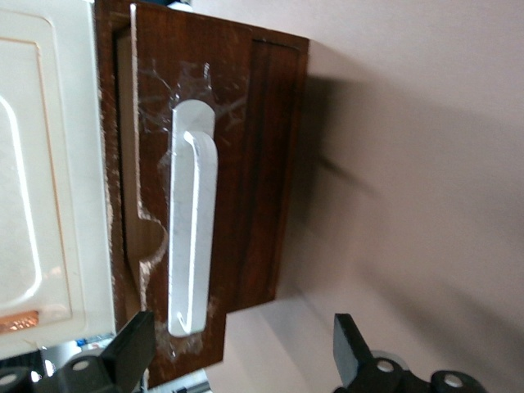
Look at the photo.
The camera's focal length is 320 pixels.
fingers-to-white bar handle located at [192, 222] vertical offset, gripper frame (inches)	up 1.0
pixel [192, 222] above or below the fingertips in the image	above
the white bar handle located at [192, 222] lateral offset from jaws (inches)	left 1.5
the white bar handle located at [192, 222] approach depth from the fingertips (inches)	2.8
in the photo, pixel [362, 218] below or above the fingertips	above
